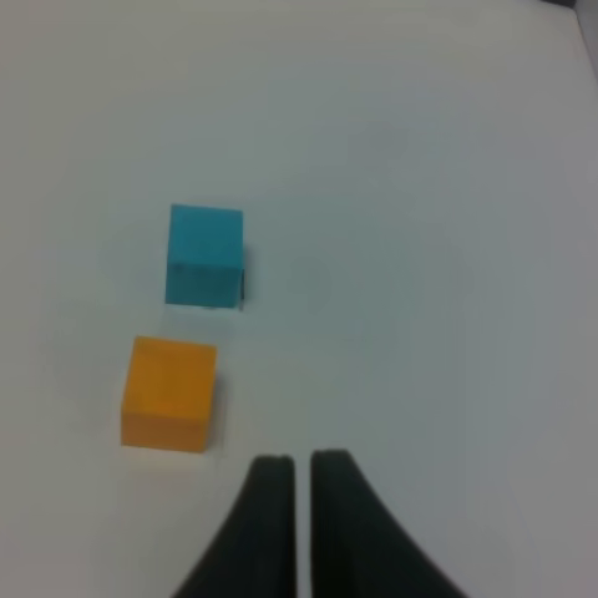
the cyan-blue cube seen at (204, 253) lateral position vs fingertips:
Left by 0.035 m
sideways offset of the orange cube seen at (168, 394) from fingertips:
Left by 0.049 m
